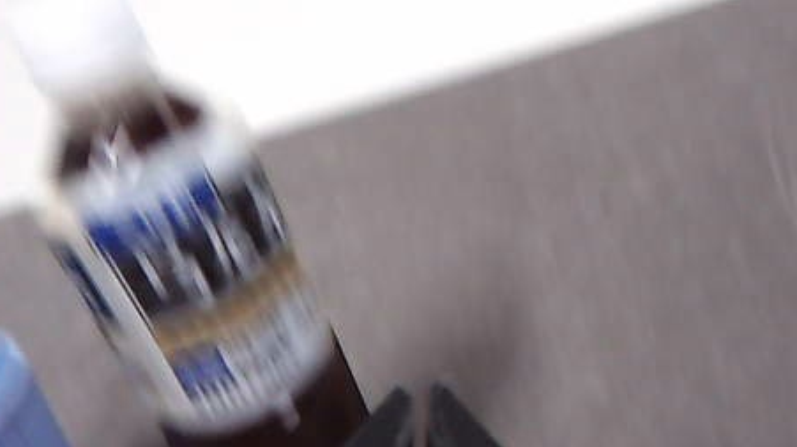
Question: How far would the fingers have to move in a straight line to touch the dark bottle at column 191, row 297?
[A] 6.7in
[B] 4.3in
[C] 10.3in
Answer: B

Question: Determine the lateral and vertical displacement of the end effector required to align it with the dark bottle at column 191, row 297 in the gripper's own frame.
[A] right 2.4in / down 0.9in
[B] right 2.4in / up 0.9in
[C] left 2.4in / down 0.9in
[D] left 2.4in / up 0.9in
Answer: C

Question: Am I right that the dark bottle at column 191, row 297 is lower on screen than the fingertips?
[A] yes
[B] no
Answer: B

